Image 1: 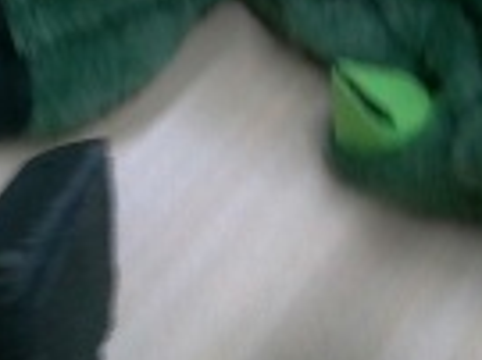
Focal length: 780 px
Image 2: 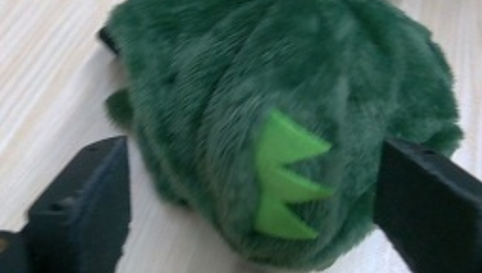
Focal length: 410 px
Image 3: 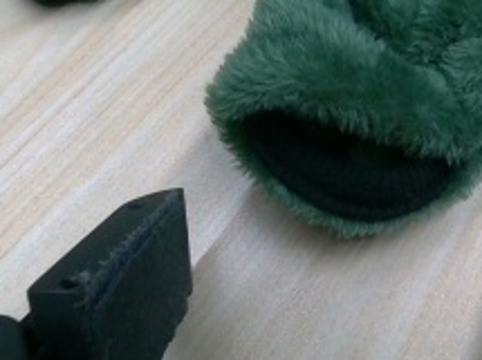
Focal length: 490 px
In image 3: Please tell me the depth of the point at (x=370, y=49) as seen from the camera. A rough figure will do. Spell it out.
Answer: Eighty-six millimetres.
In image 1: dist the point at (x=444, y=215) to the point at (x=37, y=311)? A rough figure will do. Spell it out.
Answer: One hundred three millimetres.
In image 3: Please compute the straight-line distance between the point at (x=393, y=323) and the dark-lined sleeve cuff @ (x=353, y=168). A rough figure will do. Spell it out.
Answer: Thirty-three millimetres.
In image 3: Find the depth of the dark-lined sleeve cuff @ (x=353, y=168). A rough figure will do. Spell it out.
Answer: Ninety-two millimetres.
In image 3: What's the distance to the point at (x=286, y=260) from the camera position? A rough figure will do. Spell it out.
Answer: One hundred six millimetres.
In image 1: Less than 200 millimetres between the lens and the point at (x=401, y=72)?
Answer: Yes.
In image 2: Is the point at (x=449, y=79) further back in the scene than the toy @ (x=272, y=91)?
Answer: Yes.
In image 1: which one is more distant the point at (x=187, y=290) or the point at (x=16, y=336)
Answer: The point at (x=187, y=290).
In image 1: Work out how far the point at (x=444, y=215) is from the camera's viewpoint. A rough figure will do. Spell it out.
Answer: One hundred fifty-four millimetres.
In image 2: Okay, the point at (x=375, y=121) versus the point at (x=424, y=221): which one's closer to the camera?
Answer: The point at (x=424, y=221).
